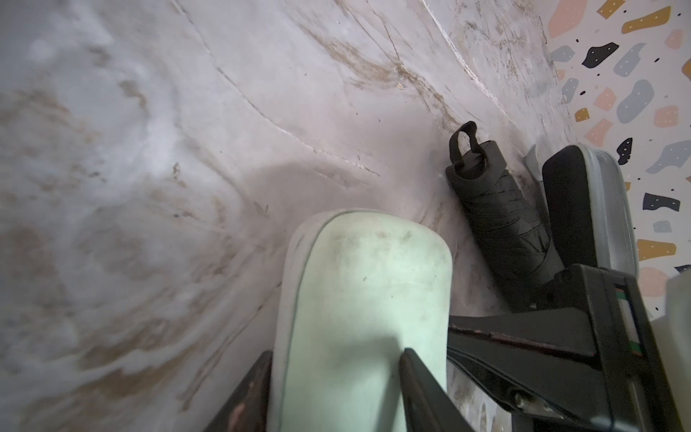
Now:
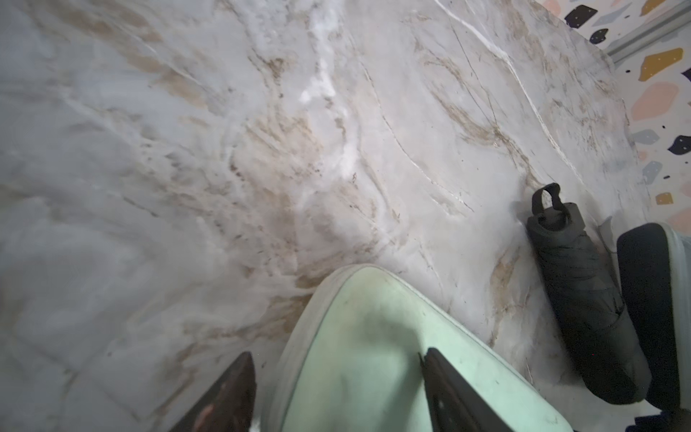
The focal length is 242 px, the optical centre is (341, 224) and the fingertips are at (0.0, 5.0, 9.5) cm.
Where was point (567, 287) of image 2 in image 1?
[494, 236]
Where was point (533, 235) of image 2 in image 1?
[455, 186]
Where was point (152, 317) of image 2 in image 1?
out of view
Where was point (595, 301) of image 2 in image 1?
[521, 245]
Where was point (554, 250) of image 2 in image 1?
[477, 199]
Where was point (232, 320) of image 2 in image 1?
out of view
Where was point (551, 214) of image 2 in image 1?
[469, 159]
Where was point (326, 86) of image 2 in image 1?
[91, 29]
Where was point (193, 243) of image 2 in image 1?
out of view
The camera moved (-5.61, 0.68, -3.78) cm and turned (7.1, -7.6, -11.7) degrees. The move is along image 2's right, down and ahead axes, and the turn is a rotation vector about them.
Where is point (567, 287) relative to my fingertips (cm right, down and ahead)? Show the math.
Same point in image 1: (494, 236)
Lens distortion: small
With the camera's turn undone = (494, 236) rotated by (-7.1, 7.6, 11.7) degrees = (538, 308)
Parallax in x = 538 − 567 = -29 px
Pixels from centre = 538 − 341 = 197 px
Depth = (focal length × move right − pixels from centre × move ahead) ÷ parallax = (242 × (-5.61) − 197 × (-3.78)) ÷ (-29) = (-1357.62 − (-744.66)) ÷ (-29) = -612.96 ÷ (-29) = 21.1 cm
Right of the camera ≈ 19.8 cm
Down from the camera ≈ 5.1 cm
From the fingertips = (right, down, depth) − fingertips = (19.8, 5.1, 21.1) − (0.0, 5.0, 9.5) = (19.8, 0.1, 11.6) cm
Between the fingers? no
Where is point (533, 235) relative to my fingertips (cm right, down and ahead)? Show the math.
Same point in image 1: (455, 186)
Lens distortion: small
With the camera's turn undone = (455, 186) rotated by (-7.1, 7.6, 11.7) degrees = (499, 243)
Parallax in x = 499 − 533 = -34 px
Pixels from centre = 499 − 341 = 158 px
Depth = (focal length × move right − pixels from centre × move ahead) ÷ parallax = (242 × (-5.61) − 158 × (-3.78)) ÷ (-34) = (-1357.62 − (-597.24)) ÷ (-34) = -760.38 ÷ (-34) = 22.4 cm
Right of the camera = (x − centre x) × depth ÷ focal length = (533 − 341) × 22.4 ÷ 242 = 17.8 cm
Down from the camera = (y − centre y) × depth ÷ focal length = (235 − 224) × 22.4 ÷ 242 = 1.0 cm
From the fingertips = (right, down, depth) − fingertips = (17.8, 1.0, 22.4) − (0.0, 5.0, 9.5) = (17.8, -4.0, 12.9) cm
Between the fingers? no
